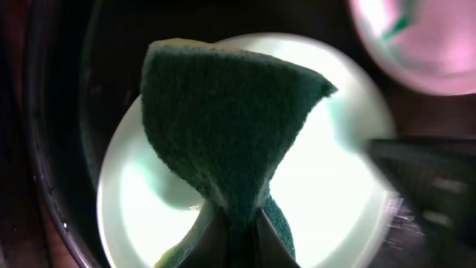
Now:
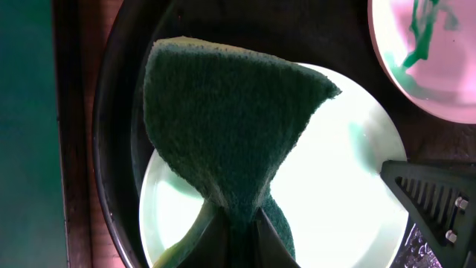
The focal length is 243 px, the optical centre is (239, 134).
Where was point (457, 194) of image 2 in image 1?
[444, 174]
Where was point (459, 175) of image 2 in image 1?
[447, 156]
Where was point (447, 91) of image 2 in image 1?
[429, 60]
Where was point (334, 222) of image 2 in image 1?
[316, 207]
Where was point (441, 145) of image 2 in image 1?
[423, 118]
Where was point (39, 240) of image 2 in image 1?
out of view
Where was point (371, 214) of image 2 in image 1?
[353, 195]
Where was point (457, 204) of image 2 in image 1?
[443, 186]
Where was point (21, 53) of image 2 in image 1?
out of view
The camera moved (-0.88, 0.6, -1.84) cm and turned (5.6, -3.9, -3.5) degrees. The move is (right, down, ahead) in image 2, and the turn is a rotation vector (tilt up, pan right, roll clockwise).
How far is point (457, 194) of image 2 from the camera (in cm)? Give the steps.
In image 1: (444, 174)
Lens distortion: small
Without the rotation = (444, 174) rotated by (-5.6, 3.9, 3.5) degrees = (476, 217)
Disparity in y = 217 - 194 = 23 px
Pixels from centre = 217 - 134 = 83 px
Depth = (focal length * move down - pixels from centre * move ahead) / disparity = (243 * 0.6 - 83 * (-1.84)) / 23 = (145.8 - (-152.72)) / 23 = 298.52 / 23 = 13.0 cm
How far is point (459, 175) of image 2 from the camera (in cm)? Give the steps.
In image 1: (447, 156)
Lens distortion: small
Without the rotation = (447, 156) rotated by (-5.6, 3.9, 3.5) degrees = (479, 197)
Disparity in y = 197 - 175 = 22 px
Pixels from centre = 197 - 134 = 63 px
Depth = (focal length * move down - pixels from centre * move ahead) / disparity = (243 * 0.6 - 63 * (-1.84)) / 22 = (145.8 - (-115.92)) / 22 = 261.72 / 22 = 11.9 cm
